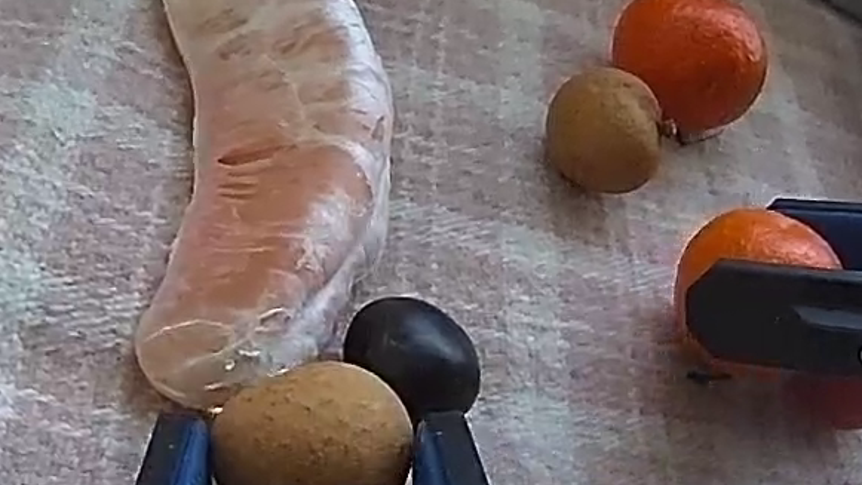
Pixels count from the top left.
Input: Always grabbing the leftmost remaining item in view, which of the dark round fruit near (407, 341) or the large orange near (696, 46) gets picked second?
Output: the large orange
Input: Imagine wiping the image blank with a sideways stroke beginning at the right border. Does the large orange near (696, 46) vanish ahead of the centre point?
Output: yes
